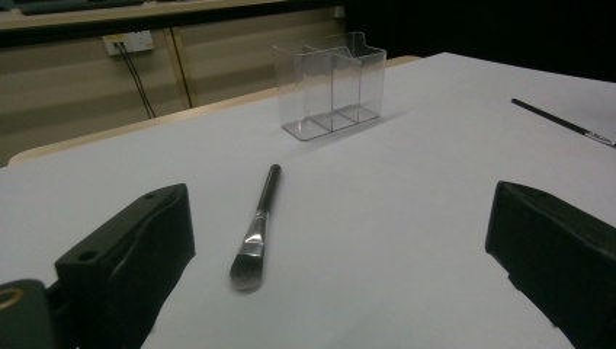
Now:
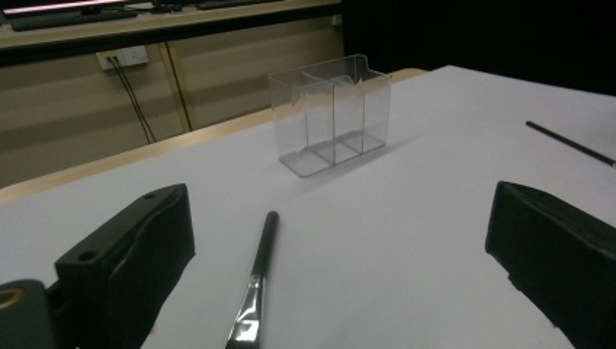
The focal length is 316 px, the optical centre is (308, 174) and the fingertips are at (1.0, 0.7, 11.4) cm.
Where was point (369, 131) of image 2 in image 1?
[365, 105]
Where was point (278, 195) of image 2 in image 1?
[279, 156]
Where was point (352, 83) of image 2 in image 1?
[350, 56]
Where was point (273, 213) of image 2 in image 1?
[276, 166]
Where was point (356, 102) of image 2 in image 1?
[353, 76]
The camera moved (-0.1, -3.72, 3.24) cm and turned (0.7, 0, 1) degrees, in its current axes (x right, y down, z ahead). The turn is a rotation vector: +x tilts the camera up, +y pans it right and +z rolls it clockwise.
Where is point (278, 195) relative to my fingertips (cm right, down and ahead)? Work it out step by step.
In image 1: (279, 156)
Lens distortion: small
Corrected for the turn = (279, 156) rotated by (-0.7, 0, -1) degrees = (279, 160)
Parallax in y = 160 - 195 = -35 px
Pixels from centre = 160 - 174 = -14 px
Depth = (focal length * move down - pixels from centre * move ahead) / parallax = (316 * (-3.72) - (-14) * 3.24) / (-35) = (-1175.52 - (-45.36)) / (-35) = -1130.16 / (-35) = 32.3 cm
Right of the camera = (x - centre x) * depth / focal length = (278 - 308) * 32.3 / 316 = -3.1 cm
Down from the camera = (y - centre y) * depth / focal length = (195 - 174) * 32.3 / 316 = 2.1 cm
Offset = (right, down, depth) - fingertips = (-3.1, 2.1, 32.3) - (1.0, 0.7, 11.4) = (-4.1, 1.4, 20.9) cm
Would the fingertips close on that exact spot? no
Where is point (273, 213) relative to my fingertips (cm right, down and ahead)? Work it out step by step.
In image 1: (276, 166)
Lens distortion: small
Corrected for the turn = (276, 166) rotated by (-0.7, 0, -1) degrees = (276, 170)
Parallax in y = 170 - 213 = -43 px
Pixels from centre = 170 - 174 = -4 px
Depth = (focal length * move down - pixels from centre * move ahead) / parallax = (316 * (-3.72) - (-4) * 3.24) / (-43) = (-1175.52 - (-12.96)) / (-43) = -1162.56 / (-43) = 27.0 cm
Right of the camera = (x - centre x) * depth / focal length = (273 - 308) * 27.0 / 316 = -3.0 cm
Down from the camera = (y - centre y) * depth / focal length = (213 - 174) * 27.0 / 316 = 3.3 cm
Offset = (right, down, depth) - fingertips = (-3.0, 3.3, 27.0) - (1.0, 0.7, 11.4) = (-4.0, 2.6, 15.6) cm
Would the fingertips close on that exact spot? no
